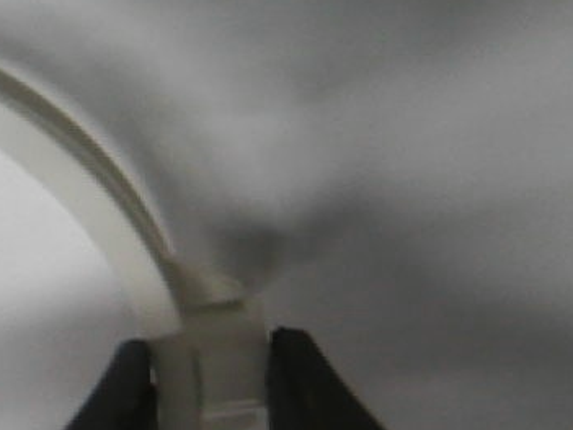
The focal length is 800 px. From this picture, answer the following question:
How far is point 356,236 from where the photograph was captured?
14.3 centimetres

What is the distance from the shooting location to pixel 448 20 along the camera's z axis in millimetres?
135

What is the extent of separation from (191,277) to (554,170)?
0.216 ft

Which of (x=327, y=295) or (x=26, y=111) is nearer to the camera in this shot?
(x=26, y=111)

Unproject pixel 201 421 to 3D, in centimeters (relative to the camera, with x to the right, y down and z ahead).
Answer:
(-1.2, 2.9, 11.6)

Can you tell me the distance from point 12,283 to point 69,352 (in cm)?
1.6

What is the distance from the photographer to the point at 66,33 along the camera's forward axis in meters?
0.13

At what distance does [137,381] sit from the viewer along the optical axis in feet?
0.32

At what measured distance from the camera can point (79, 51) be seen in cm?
13.3

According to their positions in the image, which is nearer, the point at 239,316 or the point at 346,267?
the point at 239,316

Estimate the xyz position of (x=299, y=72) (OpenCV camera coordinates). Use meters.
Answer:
(0.002, -0.024, 0.136)

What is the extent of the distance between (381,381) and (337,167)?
0.131 ft

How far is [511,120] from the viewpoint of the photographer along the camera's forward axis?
139mm

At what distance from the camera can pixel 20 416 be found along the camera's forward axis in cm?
14.9

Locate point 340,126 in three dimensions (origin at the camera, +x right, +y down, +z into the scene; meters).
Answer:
(0.009, -0.015, 0.138)

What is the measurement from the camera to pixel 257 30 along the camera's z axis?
134 mm

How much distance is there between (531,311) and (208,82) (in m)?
0.07

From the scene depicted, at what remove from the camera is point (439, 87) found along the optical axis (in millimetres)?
138

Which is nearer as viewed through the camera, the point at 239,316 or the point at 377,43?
the point at 239,316

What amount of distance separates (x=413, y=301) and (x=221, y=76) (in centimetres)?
5.2

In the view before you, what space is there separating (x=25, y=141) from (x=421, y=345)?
81mm
